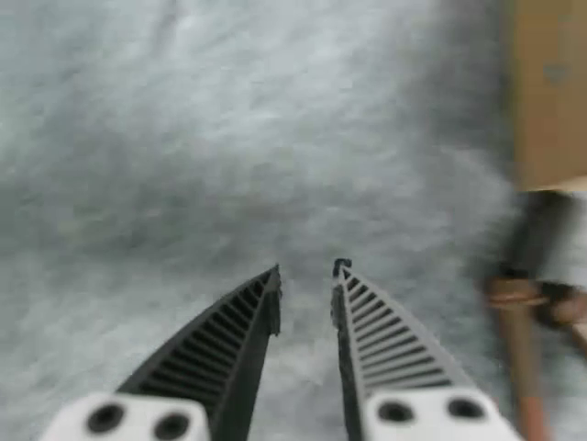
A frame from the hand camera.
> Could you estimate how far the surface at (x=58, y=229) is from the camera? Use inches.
6.4
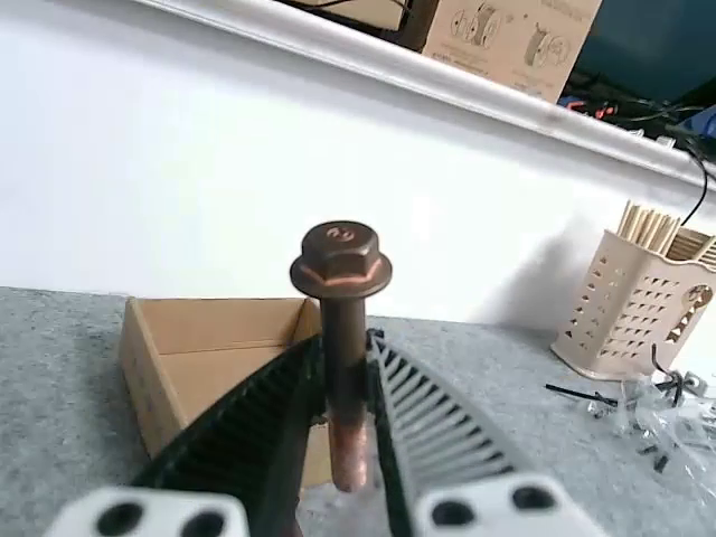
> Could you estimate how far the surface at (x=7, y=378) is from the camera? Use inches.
12.4
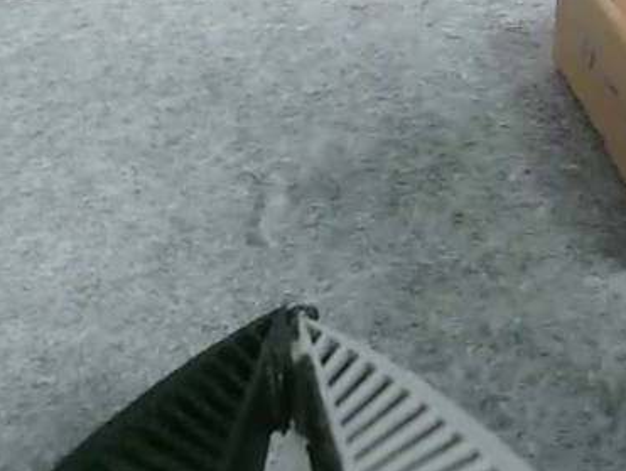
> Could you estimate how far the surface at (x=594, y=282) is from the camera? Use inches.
10.1
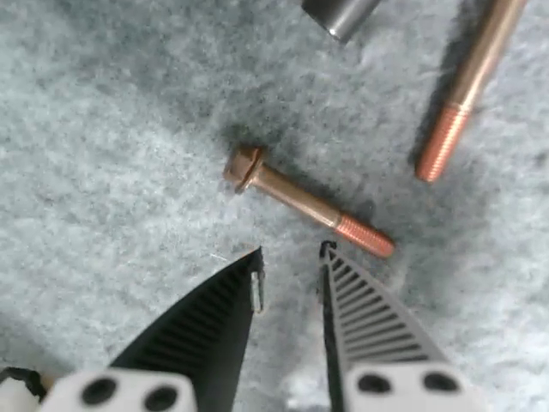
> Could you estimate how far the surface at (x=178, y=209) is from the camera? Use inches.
6.4
